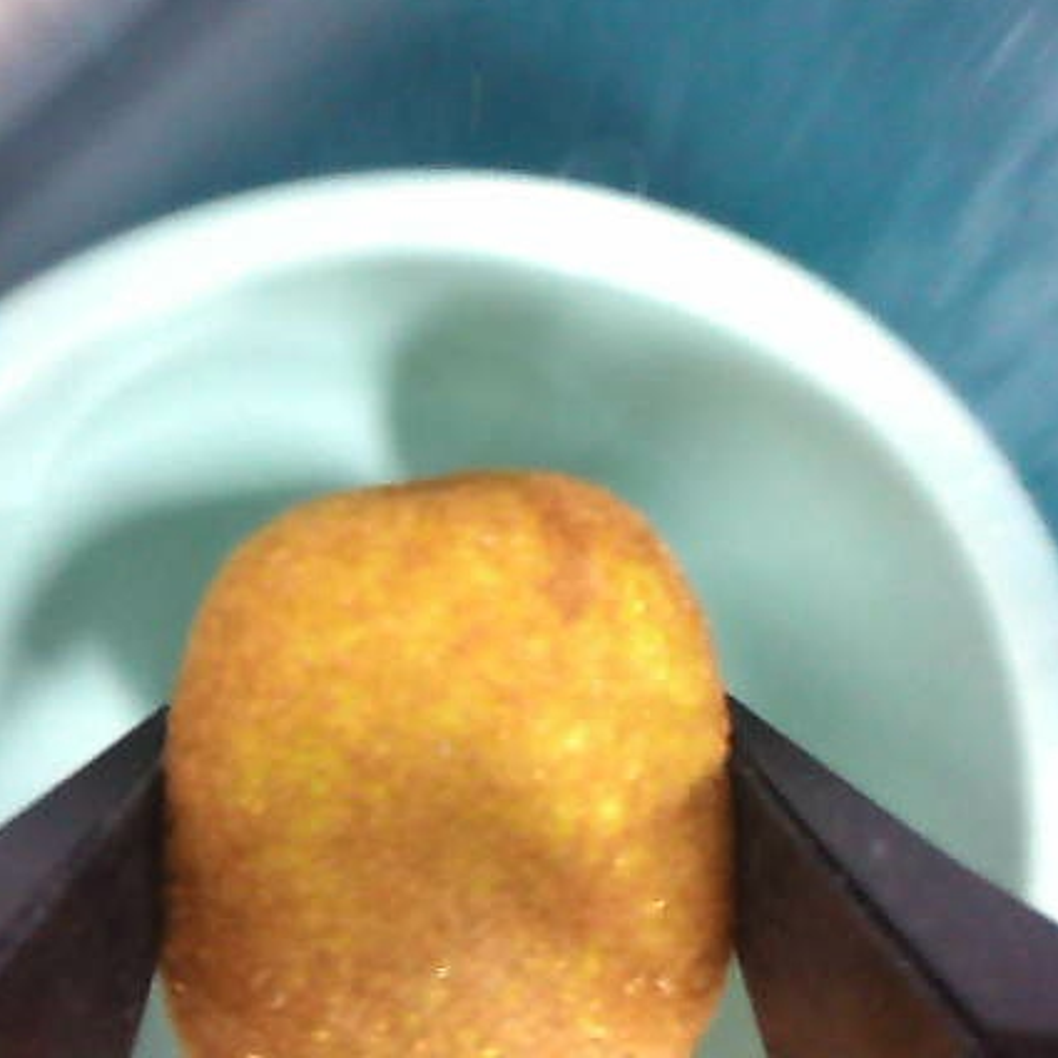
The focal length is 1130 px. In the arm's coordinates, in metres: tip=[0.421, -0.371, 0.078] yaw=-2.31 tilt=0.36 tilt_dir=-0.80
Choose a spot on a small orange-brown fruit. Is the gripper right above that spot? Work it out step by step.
Small orange-brown fruit: at (454, 772)
Where the gripper would land: (458, 733)
Error right in the picture ≈ -0.001 m
Error up in the picture ≈ 0.003 m
Picture right, in the arm's axes = (cos(yaw), sin(yaw)) = (cos(-2.31), sin(-2.31)) = (-0.674, -0.739)
Picture up, in the arm's axes = (-sin(yaw), cos(yaw)) = (0.739, -0.674)
Move = error right · picture right + error up · picture up = -0.001 · (-0.674, -0.739) + 0.003 · (0.739, -0.674) = (0.003, -0.001) m
New position = tip + move = (0.421, -0.371) + (0.003, -0.001) = (0.424, -0.372) m
Distance to move = √(0.003² + (-0.001)²) = 0.003 m
Lined up (within 0.02 m)? 0.003 < 0.02, so yes
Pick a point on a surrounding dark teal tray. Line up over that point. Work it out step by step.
Surrounding dark teal tray: at (1029, 140)
Where the gripper would land: (458, 733)
Error right in the picture ≈ 0.082 m
Error up in the picture ≈ 0.075 m
Picture right, in the arm's axes = (cos(yaw), sin(yaw)) = (cos(-2.31), sin(-2.31)) = (-0.674, -0.739)
Picture up, in the arm's axes = (-sin(yaw), cos(yaw)) = (0.739, -0.674)
Move = error right · picture right + error up · picture up = 0.082 · (-0.674, -0.739) + 0.075 · (0.739, -0.674) = (0.000, -0.111) m
New position = tip + move = (0.421, -0.371) + (0.000, -0.111) = (0.421, -0.482) m
Distance to move = √(0.000² + (-0.111)²) = 0.111 m
Already lined up (within 0.02 m)? 0.111 ≥ 0.02, so no
